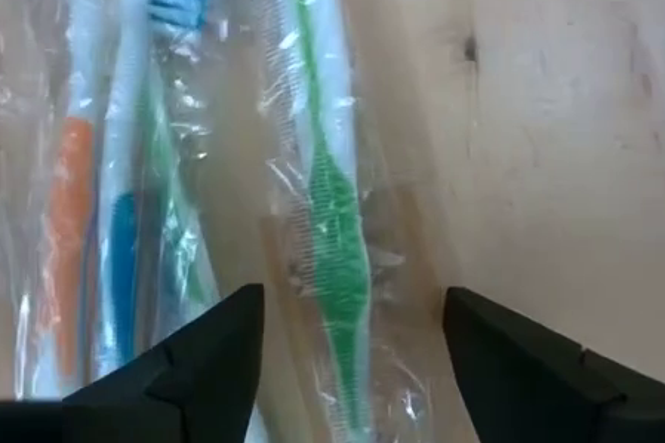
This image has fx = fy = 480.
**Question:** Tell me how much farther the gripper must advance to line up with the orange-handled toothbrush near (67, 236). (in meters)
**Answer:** 0.010 meters

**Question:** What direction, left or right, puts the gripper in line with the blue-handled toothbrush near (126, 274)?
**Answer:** left

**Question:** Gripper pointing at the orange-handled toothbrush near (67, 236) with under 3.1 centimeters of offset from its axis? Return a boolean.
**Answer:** false

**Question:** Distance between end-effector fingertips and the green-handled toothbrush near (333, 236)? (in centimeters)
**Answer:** 1.7 centimeters

